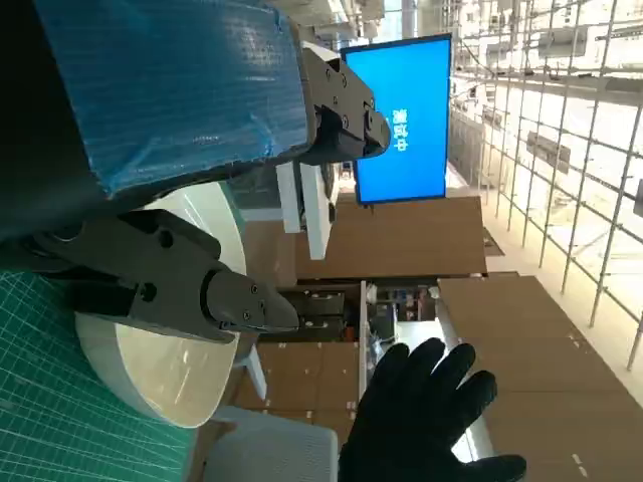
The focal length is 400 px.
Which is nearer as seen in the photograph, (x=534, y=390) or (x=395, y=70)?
(x=395, y=70)

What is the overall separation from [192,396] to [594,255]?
14.002ft

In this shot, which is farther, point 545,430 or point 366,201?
point 545,430

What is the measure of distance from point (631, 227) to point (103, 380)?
13.690ft

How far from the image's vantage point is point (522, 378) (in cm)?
247.9

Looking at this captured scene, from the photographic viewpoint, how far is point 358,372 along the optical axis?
8.295 ft

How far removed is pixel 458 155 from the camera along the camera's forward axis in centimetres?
505.5

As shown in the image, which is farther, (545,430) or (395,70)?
(545,430)

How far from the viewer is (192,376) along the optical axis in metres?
0.416

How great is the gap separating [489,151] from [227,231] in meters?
5.134

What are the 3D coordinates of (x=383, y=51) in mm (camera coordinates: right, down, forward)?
(212, -646, 1318)

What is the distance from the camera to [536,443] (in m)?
2.084

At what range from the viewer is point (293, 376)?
2507 millimetres

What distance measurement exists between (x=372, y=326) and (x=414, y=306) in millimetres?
456

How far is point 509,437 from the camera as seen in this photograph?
2.122 m

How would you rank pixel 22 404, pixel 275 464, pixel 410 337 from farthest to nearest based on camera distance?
pixel 410 337 → pixel 275 464 → pixel 22 404

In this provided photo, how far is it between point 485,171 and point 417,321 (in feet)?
8.135

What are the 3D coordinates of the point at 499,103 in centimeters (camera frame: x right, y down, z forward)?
(224.3, -174.4, 488.3)

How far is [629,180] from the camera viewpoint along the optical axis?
332.7 centimetres

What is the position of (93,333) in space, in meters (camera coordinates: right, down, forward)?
(-0.152, 0.061, 0.263)

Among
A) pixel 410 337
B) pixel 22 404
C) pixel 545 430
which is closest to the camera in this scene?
pixel 22 404

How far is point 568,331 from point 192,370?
3.139 meters

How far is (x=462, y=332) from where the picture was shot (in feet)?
9.433
